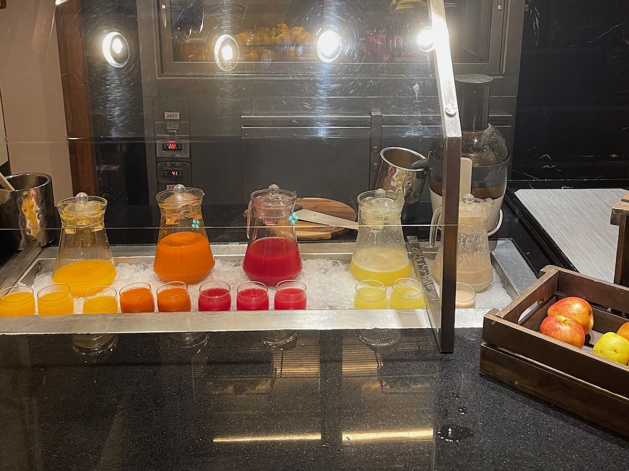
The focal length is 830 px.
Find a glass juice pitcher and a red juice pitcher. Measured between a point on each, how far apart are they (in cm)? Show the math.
Glass juice pitcher: pixel (83, 245), depth ≈ 170.7 cm
Red juice pitcher: pixel (271, 237), depth ≈ 170.9 cm
Gap in the image plane ≈ 38.7 cm
Depth gap = 170.9 − 170.7 = 0.2 cm
Distance = √(gap in the image plane² + depth gap²) = √(38.7² + 0.2²) = 38.7 cm
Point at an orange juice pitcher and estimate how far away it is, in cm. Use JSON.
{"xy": [182, 237], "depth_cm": 171.0}
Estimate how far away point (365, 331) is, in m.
1.644
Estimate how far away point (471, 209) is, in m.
1.716
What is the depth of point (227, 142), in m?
1.682
